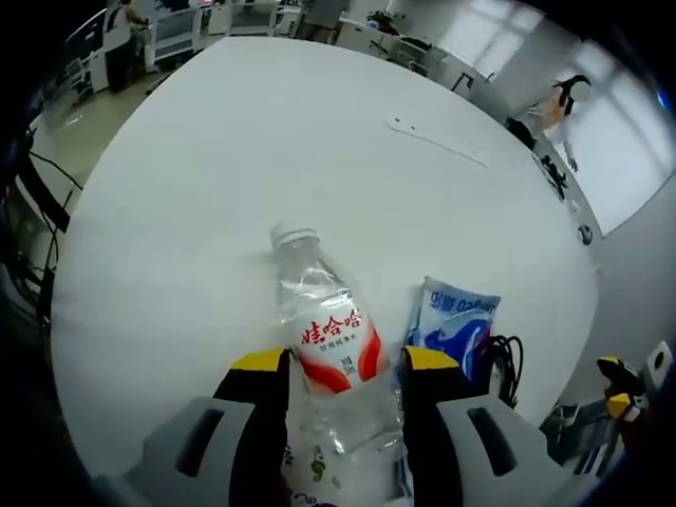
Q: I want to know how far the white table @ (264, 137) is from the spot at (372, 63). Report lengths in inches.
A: Looks like 24 in.
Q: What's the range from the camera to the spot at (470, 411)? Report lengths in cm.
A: 5 cm.
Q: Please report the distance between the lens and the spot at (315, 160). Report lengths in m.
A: 0.24 m from the camera.
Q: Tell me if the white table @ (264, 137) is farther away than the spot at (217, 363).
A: yes
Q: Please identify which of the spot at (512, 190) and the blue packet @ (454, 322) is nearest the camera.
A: The blue packet @ (454, 322) is closer.
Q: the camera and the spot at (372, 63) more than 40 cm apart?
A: yes
